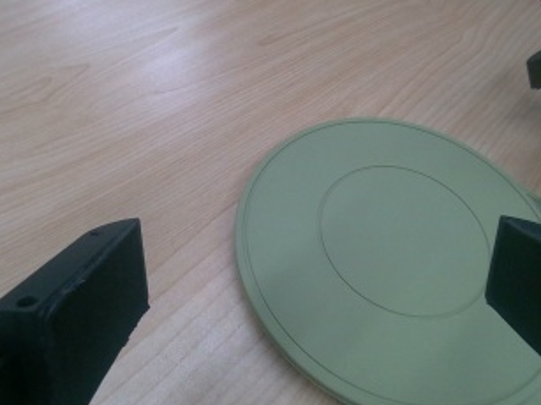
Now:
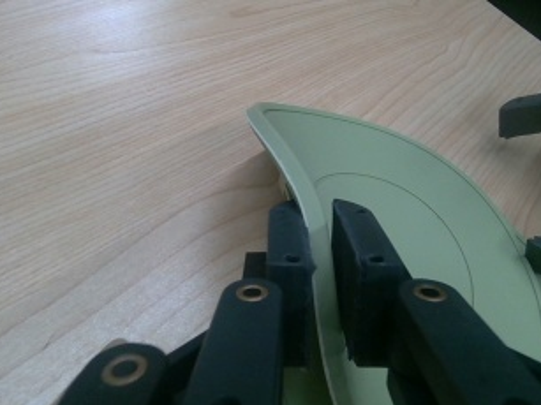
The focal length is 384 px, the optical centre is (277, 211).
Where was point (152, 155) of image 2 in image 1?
[206, 166]
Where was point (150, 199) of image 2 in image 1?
[207, 199]
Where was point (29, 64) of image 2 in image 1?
[110, 110]
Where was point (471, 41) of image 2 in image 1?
[486, 26]
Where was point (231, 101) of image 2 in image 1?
[264, 115]
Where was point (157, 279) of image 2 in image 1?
[218, 256]
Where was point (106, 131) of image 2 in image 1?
[170, 152]
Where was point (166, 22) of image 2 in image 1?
[207, 60]
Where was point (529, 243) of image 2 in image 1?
moved
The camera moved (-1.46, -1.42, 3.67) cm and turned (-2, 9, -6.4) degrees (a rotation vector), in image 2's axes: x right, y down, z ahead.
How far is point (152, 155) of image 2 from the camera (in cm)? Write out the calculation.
Same point in image 1: (206, 166)
Lens distortion: small
Corrected for the turn = (206, 166) rotated by (2, -9, 6.4) degrees = (147, 139)
Shift in y = 139 − 155 = -16 px
Pixels from centre = 139 − 211 = -72 px
Depth = (focal length × move down − pixels from centre × move ahead) / shift = (384 × (-1.42) − (-72) × 3.67) / (-16) = (-545.28 − (-264.24)) / (-16) = -281.04 / (-16) = 17.6 cm
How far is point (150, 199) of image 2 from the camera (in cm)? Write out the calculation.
Same point in image 1: (207, 199)
Lens distortion: small
Corrected for the turn = (207, 199) rotated by (2, -9, 6.4) degrees = (145, 173)
Shift in y = 173 − 199 = -26 px
Pixels from centre = 173 − 211 = -38 px
Depth = (focal length × move down − pixels from centre × move ahead) / shift = (384 × (-1.42) − (-38) × 3.67) / (-26) = (-545.28 − (-139.46)) / (-26) = -405.82 / (-26) = 15.6 cm
